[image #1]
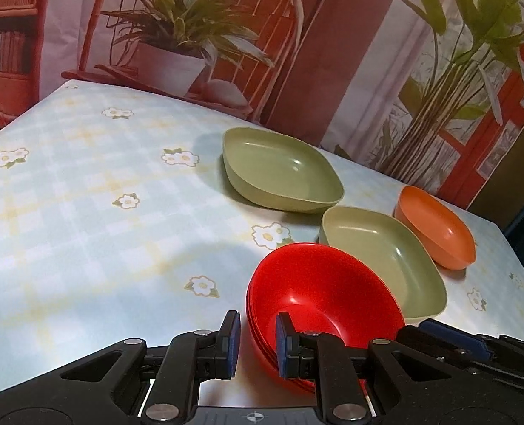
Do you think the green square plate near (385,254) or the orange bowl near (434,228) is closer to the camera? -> the green square plate
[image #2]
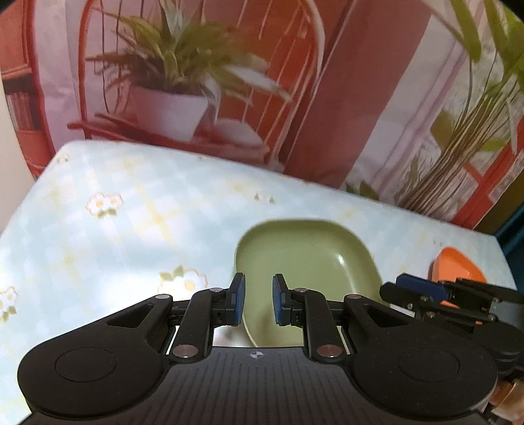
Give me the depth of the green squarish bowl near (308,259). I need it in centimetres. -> 24.6 centimetres
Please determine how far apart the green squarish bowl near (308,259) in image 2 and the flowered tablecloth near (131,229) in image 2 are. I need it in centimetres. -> 18.6 centimetres
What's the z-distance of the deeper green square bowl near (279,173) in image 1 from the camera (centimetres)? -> 40.5 centimetres
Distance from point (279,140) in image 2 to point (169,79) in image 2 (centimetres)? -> 19.8 centimetres
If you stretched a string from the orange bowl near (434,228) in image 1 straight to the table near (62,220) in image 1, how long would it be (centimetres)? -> 49.8 centimetres
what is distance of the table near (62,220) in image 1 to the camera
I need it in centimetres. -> 24.8 centimetres
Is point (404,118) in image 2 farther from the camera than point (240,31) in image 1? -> no
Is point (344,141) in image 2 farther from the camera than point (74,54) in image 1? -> no
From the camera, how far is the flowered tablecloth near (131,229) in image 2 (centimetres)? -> 23.4 centimetres
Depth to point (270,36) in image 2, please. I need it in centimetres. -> 24.7 centimetres
